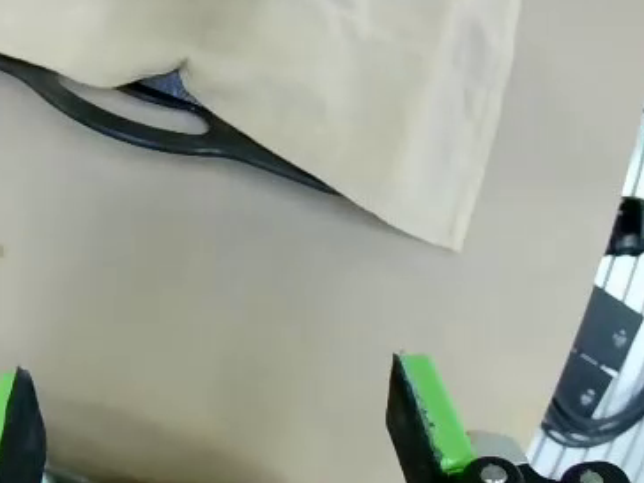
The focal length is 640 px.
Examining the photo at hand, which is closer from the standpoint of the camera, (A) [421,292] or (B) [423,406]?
(B) [423,406]

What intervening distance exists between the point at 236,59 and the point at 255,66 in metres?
0.011

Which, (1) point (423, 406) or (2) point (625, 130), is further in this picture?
(2) point (625, 130)

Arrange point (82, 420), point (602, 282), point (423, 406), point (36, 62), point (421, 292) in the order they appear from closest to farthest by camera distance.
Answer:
point (423, 406) < point (36, 62) < point (82, 420) < point (421, 292) < point (602, 282)

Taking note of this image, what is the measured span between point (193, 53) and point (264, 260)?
0.119m

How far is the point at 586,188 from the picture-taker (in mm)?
396

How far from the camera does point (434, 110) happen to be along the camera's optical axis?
363 millimetres

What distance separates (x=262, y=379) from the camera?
36.0 cm

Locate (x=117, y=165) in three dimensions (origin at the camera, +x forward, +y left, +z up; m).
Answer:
(0.329, 0.109, 0.040)

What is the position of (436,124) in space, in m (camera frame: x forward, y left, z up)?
(0.367, -0.067, 0.067)

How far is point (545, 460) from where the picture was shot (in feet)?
1.892

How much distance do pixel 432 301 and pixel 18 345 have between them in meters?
0.240

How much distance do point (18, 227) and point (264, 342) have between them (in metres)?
0.151

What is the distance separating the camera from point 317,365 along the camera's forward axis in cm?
36.6

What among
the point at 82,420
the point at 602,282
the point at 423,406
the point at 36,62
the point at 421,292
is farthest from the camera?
the point at 602,282

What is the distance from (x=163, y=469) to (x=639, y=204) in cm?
44.9

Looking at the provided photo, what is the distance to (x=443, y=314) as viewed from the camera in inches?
14.98

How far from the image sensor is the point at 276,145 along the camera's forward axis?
0.333m

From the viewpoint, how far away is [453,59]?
36.2cm

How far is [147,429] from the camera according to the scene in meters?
0.348

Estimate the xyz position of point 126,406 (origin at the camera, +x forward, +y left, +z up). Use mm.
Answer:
(344, 109, -94)

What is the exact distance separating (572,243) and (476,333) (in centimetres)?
8.7
